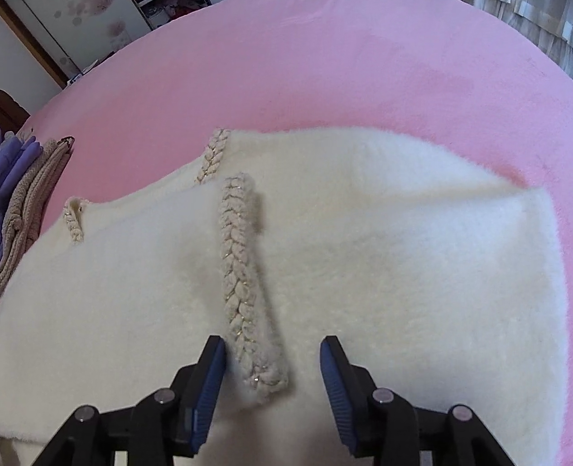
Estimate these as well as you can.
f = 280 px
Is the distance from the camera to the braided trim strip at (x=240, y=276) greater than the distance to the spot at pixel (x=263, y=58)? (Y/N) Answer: N
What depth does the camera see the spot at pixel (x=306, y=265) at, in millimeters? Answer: 135 millimeters, roughly.
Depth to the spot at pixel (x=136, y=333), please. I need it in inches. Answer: It's roughly 5.5 inches from the lens.
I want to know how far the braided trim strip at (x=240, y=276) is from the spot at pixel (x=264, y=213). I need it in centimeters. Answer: I'd say 5.2 centimeters.
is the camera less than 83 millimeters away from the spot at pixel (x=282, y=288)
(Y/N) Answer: N
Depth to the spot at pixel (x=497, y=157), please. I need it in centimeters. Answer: Around 15.1 centimeters.
